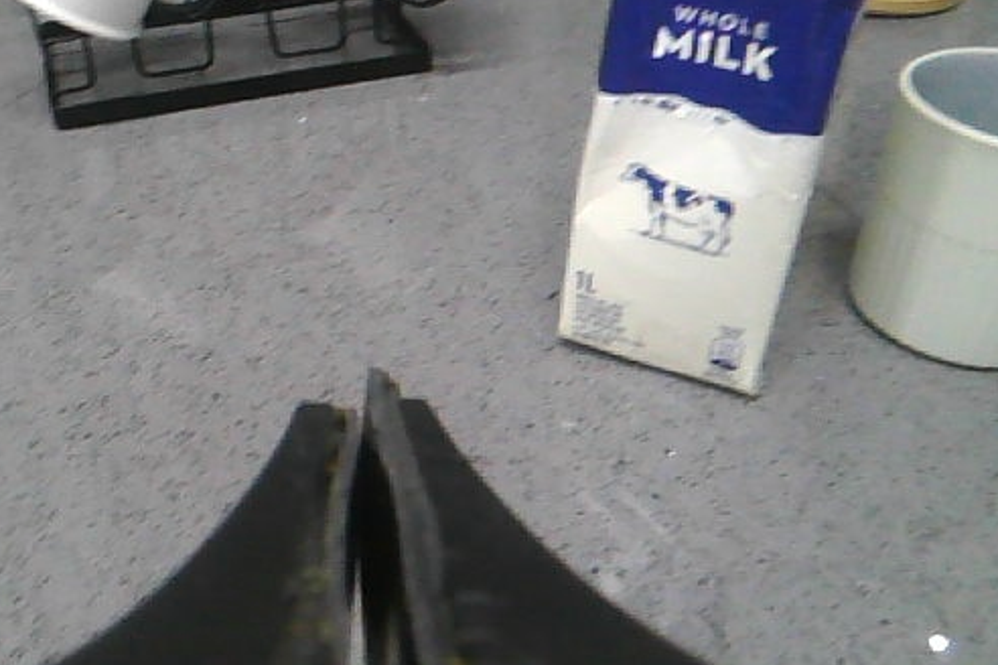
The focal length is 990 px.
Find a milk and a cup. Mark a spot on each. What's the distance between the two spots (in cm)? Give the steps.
Milk: pixel (710, 102), depth ≈ 30.9 cm
Cup: pixel (936, 211), depth ≈ 34.4 cm
Gap in the image plane ≈ 9.5 cm
Depth gap = 34.4 − 30.9 = 3.5 cm
Total distance = √(gap in the image plane² + depth gap²) = √(9.5² + 3.5²) = 10.1 cm
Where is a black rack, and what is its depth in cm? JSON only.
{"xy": [228, 49], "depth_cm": 62.8}
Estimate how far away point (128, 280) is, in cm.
44.1
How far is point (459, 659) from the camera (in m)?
0.066
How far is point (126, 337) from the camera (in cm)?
41.1
